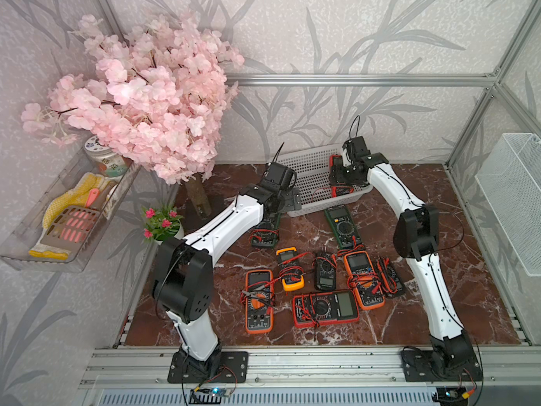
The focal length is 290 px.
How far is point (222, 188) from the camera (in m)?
1.153
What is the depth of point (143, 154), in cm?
66.7
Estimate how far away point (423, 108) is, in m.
1.074
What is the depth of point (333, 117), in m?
1.108
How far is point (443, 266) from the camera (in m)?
0.940
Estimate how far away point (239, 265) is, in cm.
93.6
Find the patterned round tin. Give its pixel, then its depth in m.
(116, 166), 0.737 m
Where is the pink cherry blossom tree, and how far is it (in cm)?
(156, 93), 53.3 cm
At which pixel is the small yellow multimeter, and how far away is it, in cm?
(294, 280), 85.8 cm
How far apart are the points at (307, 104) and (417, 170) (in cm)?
55.2
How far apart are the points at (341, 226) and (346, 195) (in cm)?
11.0
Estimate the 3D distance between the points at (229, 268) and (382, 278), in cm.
48.5
